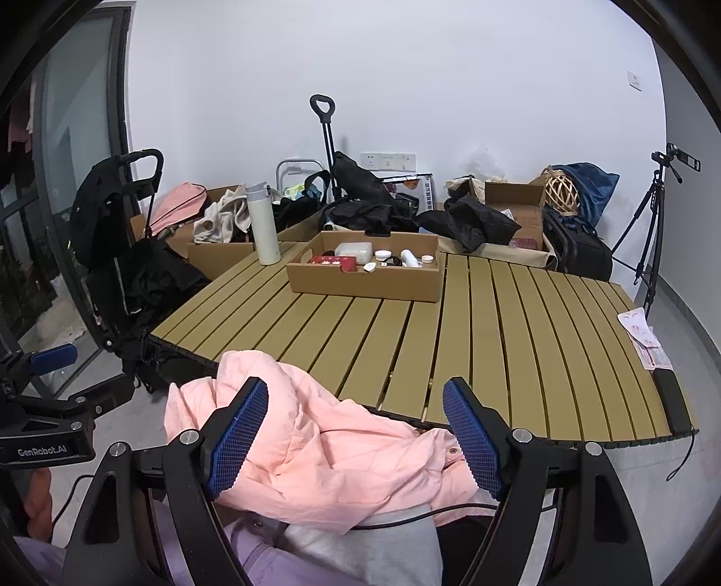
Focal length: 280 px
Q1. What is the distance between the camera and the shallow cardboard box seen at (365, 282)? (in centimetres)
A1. 53.6 centimetres

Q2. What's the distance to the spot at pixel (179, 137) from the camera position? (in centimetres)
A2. 131.2 centimetres

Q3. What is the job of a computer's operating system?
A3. It manages the hardware and lets other programs run.

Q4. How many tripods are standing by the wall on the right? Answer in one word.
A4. One

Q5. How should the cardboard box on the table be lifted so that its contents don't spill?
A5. Hold it by two opposite sides and keep it level while lifting.

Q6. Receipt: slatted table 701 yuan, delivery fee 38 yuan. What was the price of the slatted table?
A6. 701 yuan

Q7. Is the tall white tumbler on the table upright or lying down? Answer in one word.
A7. Upright

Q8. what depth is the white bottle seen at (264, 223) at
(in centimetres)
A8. 66.9 centimetres

